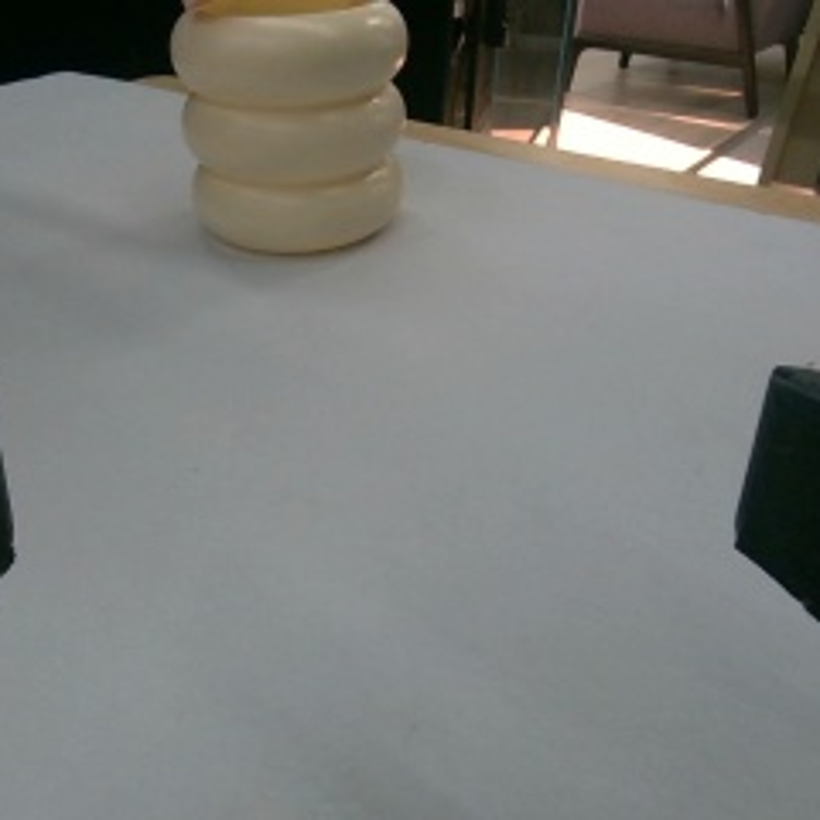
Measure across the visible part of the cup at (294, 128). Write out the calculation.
Physical span ≈ 9.9 cm
Opposite edges: (182, 128), (404, 128)
Span in the image = 404 − 182 = 222 px
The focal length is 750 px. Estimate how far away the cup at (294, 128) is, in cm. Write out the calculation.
Depth = focal length × physical span / span in the image = 750 × 9.9 / 222 = 33.4 cm
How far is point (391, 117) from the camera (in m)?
0.33
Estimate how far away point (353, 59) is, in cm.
29.8
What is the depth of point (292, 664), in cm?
16.7
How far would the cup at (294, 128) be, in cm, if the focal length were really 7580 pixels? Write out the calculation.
Depth = focal length × physical span / span in the image = 7580 × 9.9 / 222 = 338.0 cm
